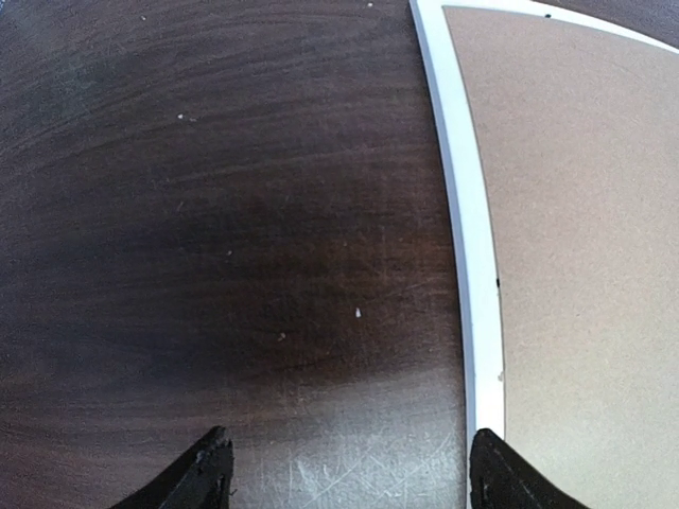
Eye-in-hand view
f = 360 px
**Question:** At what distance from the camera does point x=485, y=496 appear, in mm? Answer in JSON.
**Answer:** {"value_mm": 79}

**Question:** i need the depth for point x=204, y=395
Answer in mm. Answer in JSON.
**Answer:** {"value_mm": 167}

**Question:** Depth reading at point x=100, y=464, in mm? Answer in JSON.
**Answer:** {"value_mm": 158}

